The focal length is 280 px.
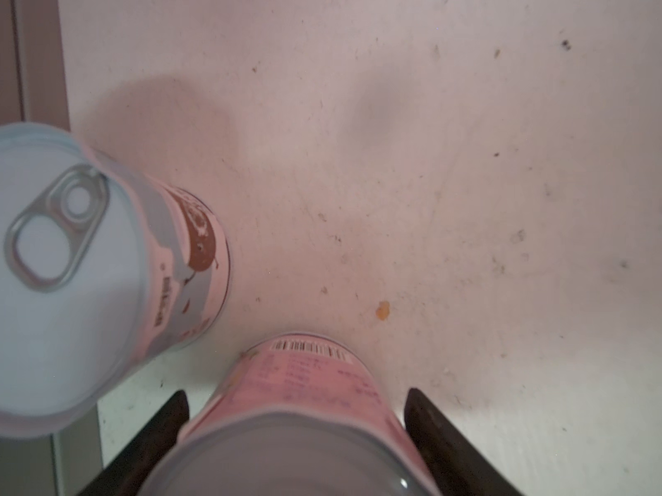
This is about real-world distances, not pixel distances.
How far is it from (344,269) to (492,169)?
2.97 inches

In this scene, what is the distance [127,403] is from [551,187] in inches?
8.25

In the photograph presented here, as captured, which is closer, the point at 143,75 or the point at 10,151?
the point at 10,151

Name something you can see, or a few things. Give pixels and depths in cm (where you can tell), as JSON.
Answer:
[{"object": "pink can", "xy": [289, 429]}, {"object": "grey-blue can", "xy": [27, 279], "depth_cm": 6.2}]

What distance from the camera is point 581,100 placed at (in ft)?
0.440

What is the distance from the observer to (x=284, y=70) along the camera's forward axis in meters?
0.129

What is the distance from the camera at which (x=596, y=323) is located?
5.17 inches

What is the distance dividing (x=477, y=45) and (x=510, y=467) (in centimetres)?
17.0

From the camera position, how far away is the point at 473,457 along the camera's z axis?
70 millimetres

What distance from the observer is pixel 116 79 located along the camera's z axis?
124 millimetres

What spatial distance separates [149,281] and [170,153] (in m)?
0.085

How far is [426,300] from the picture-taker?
0.128 m

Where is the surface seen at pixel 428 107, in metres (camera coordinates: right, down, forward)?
(0.042, -0.059, 0.131)

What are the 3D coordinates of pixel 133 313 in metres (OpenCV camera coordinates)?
(-0.050, 0.016, 0.064)

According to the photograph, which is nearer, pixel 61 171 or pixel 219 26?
pixel 61 171

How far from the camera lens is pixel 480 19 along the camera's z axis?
133 mm

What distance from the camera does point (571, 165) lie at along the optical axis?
0.436 ft
